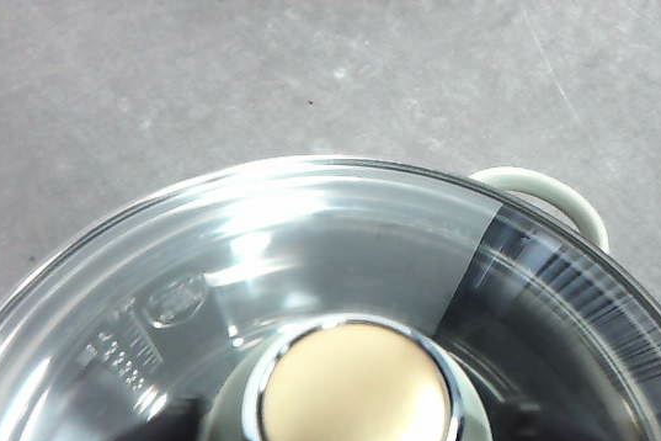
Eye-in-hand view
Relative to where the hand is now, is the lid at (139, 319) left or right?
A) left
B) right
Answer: A
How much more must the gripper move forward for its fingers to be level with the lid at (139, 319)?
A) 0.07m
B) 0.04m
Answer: A
